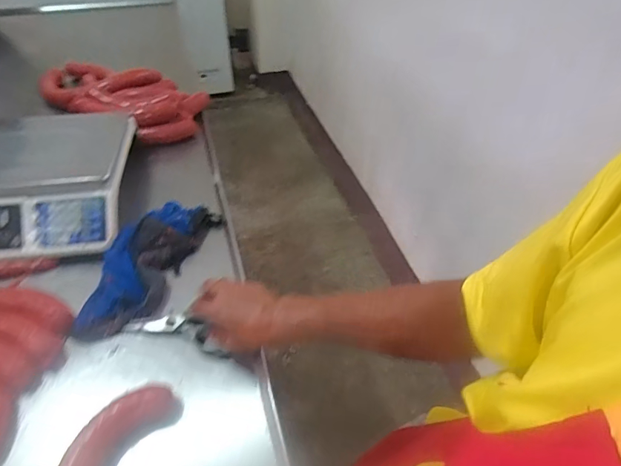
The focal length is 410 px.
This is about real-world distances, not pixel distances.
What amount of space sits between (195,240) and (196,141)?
1.136 ft

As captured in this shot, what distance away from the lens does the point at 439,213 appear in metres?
1.406

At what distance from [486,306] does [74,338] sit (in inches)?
20.67

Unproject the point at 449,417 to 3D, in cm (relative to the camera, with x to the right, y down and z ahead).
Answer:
(18.2, 24.1, 54.1)

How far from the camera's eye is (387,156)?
1.468m

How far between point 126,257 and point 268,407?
31.0 centimetres

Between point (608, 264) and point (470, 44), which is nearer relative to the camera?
point (608, 264)

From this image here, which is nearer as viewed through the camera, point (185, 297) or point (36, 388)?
point (36, 388)

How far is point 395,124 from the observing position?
1357 mm

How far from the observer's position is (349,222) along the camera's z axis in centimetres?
183.3

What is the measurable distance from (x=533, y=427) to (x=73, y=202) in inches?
27.07

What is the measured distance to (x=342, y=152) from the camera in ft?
6.945

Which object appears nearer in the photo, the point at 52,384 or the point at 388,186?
the point at 52,384

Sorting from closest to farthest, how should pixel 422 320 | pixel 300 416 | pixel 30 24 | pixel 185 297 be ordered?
pixel 422 320 → pixel 185 297 → pixel 300 416 → pixel 30 24

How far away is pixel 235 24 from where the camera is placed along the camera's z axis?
261.5cm

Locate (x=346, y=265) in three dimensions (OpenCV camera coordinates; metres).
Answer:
(0.149, 0.133, 1.696)

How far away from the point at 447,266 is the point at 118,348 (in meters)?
1.187

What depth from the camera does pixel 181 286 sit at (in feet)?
2.150

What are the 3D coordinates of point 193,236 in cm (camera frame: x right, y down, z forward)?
(-20.0, 0.6, 69.8)

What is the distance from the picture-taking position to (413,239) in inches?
58.47

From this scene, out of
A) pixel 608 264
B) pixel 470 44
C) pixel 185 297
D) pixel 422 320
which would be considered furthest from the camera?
pixel 470 44

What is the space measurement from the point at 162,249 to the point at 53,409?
0.853 feet

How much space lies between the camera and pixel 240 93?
247.4cm
